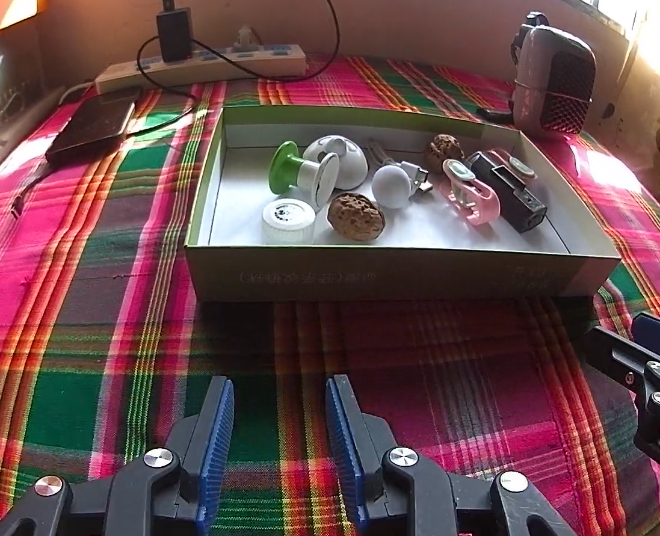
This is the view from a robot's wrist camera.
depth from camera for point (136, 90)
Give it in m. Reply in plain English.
Maybe 0.335 metres.

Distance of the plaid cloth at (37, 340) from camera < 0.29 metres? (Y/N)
Y

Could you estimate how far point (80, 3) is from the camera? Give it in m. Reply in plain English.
Looks like 0.341 metres.

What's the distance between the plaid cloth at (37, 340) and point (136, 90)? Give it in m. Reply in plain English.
Looks like 0.314 metres.

